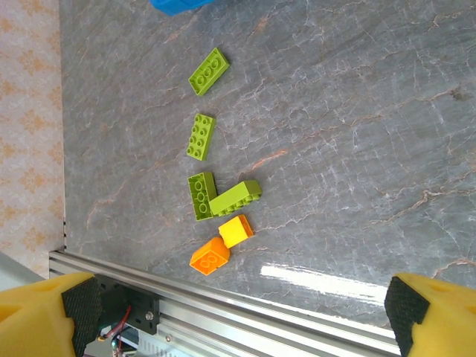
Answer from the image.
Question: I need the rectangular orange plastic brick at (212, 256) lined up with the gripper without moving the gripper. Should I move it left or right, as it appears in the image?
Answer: Right

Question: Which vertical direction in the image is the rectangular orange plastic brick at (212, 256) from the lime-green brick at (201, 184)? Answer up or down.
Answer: Down

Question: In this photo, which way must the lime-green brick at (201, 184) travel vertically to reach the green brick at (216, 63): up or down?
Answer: Up

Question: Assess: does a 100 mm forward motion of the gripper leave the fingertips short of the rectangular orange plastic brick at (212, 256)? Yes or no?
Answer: Yes

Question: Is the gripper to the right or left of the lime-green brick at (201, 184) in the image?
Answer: Right

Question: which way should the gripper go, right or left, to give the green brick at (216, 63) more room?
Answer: Right

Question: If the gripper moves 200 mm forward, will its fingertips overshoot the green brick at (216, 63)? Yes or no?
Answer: No

